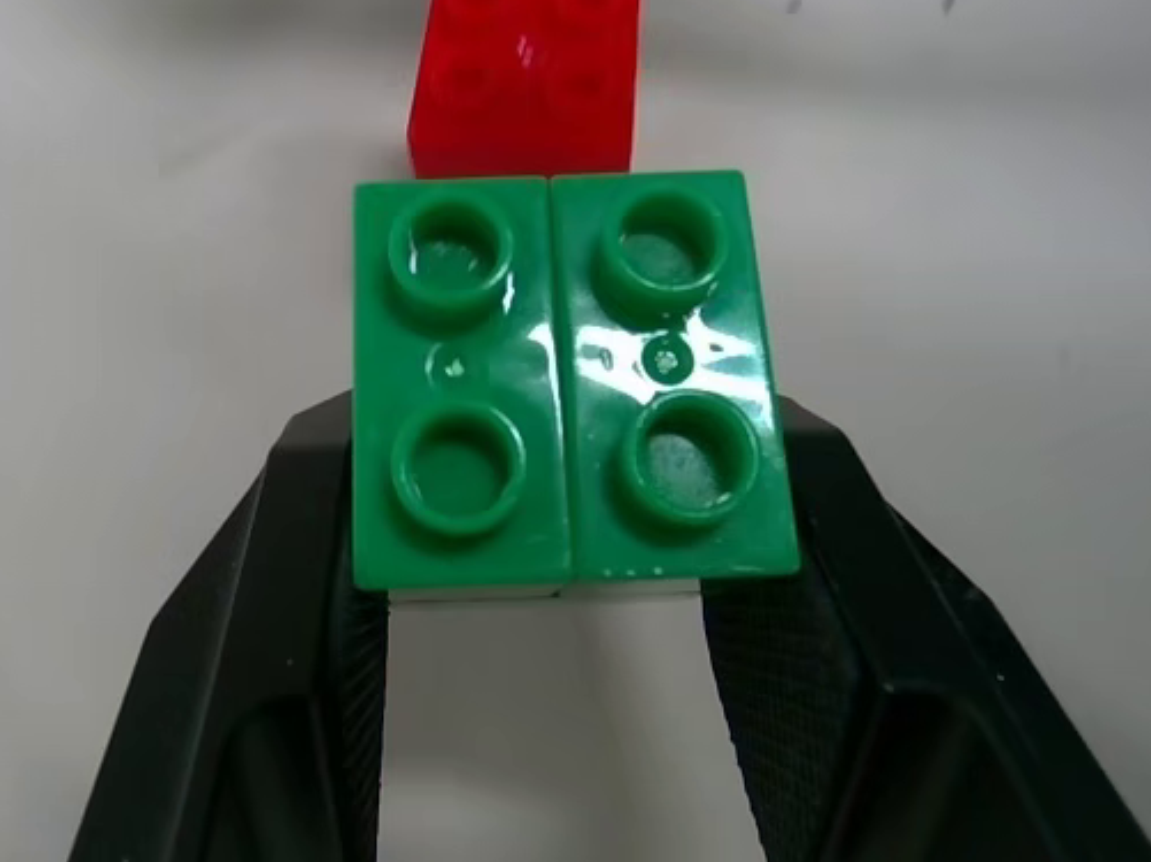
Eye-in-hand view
1. Towing the green cube near (460, 513) and the red cube near (527, 77) away from the lens together, is the green cube near (460, 513) the trailing one?
yes
2. Sweeping a ruler's edge bottom-to-top across the picture, which object does it meet first, the green cube near (460, 513) or the red cube near (527, 77)?
the green cube
3. If a sensor reports each object's distance from the lens in meters, which reading would be lower, the red cube near (527, 77) or the green cube near (460, 513)?
the green cube
